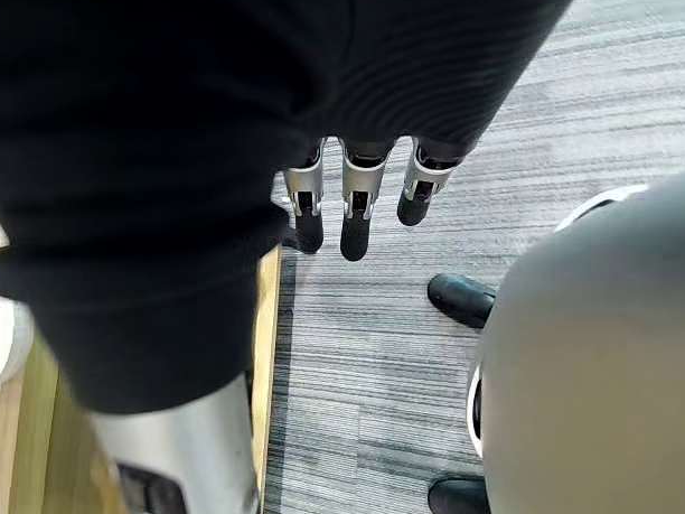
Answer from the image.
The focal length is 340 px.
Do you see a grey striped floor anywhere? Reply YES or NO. YES
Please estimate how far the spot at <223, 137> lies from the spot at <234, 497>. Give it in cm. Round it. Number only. 7
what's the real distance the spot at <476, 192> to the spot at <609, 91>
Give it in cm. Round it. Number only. 24
